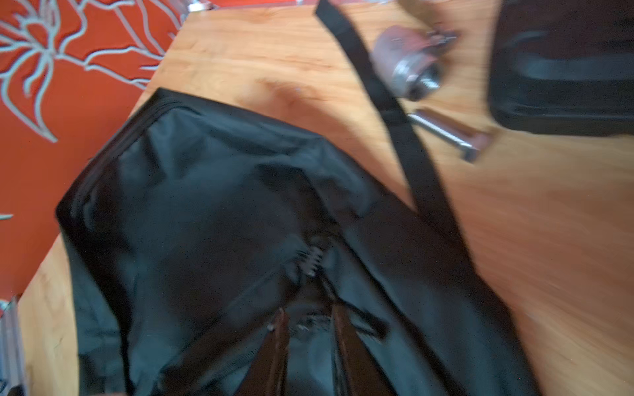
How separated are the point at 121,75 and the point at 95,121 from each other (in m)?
0.11

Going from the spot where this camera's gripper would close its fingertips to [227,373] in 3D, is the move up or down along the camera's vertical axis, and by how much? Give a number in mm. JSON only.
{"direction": "down", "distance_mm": 100}

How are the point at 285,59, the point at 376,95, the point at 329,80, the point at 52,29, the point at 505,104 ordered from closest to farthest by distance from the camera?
the point at 505,104
the point at 376,95
the point at 329,80
the point at 285,59
the point at 52,29

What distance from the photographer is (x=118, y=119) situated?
1.746ft

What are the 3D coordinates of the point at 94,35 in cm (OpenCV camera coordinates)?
(-44.9, -30.4, 46.0)

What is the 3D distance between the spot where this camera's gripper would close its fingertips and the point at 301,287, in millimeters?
99

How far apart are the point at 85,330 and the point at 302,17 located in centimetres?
47.8

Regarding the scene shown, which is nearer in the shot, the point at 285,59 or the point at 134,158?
the point at 134,158

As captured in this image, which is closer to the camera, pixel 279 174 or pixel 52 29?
pixel 279 174

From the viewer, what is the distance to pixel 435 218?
0.595 feet

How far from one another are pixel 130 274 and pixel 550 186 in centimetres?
42.2

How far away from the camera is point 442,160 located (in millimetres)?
192

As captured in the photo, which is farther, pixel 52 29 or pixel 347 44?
pixel 52 29

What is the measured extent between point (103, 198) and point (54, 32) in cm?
41.1

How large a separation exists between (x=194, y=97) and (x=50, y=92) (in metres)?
0.47

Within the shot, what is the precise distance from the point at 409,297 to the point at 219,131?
21.9 centimetres

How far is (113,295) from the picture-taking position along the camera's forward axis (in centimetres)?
26.3

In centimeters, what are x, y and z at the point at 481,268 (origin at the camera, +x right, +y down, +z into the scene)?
(12.3, 5.2, 16.0)

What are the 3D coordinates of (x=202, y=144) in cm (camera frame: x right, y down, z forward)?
(-11.9, -4.9, 24.3)

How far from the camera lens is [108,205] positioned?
0.27 m

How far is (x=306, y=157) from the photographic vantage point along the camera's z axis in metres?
0.21

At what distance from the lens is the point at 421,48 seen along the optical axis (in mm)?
187

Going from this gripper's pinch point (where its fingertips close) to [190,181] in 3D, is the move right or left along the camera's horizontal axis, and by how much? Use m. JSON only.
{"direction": "left", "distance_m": 0.141}

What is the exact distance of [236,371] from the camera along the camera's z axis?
19.5 cm

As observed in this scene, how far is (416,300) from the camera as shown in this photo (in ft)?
0.48

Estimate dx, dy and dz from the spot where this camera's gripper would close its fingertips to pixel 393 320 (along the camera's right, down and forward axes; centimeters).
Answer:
(5.5, 2.9, 5.1)

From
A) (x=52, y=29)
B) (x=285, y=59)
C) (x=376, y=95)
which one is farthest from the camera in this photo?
(x=52, y=29)
